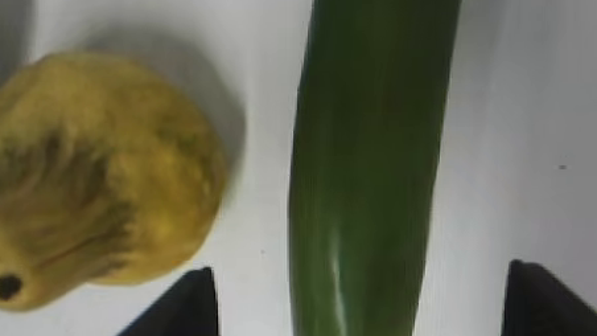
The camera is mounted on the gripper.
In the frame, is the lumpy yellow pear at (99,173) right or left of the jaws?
left

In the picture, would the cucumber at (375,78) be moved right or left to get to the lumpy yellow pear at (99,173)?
left

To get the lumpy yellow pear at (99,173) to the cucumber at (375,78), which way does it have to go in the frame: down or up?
up

